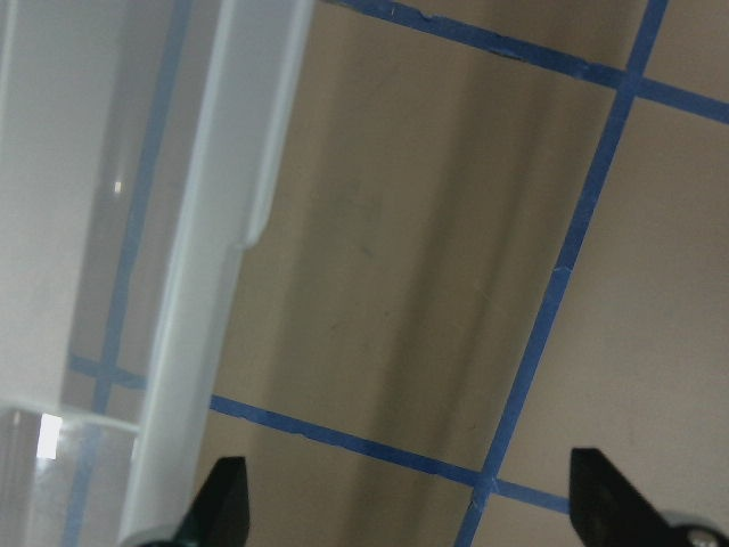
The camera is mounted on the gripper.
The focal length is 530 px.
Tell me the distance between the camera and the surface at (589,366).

12.0 inches

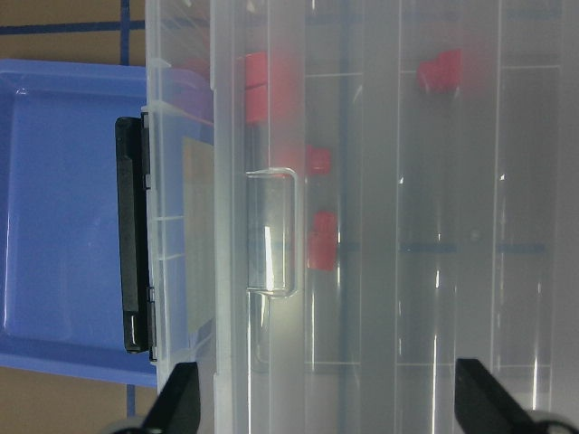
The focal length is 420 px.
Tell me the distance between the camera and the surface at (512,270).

16.9 inches

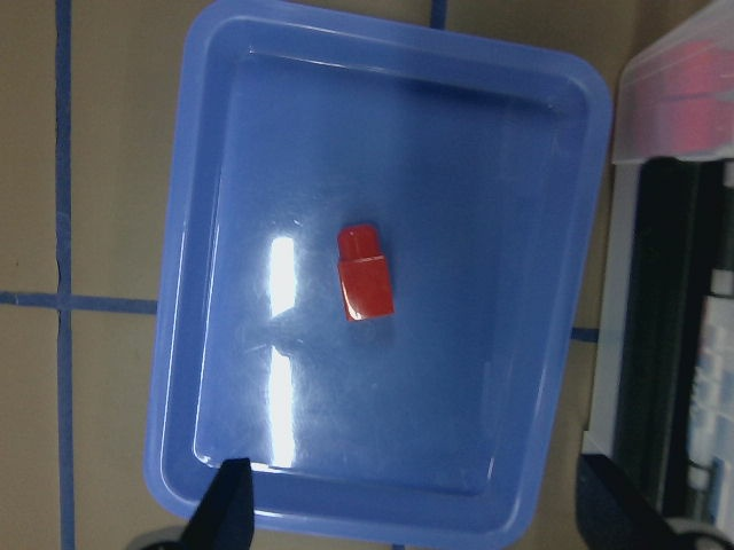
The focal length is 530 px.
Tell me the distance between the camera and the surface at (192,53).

12.3 inches

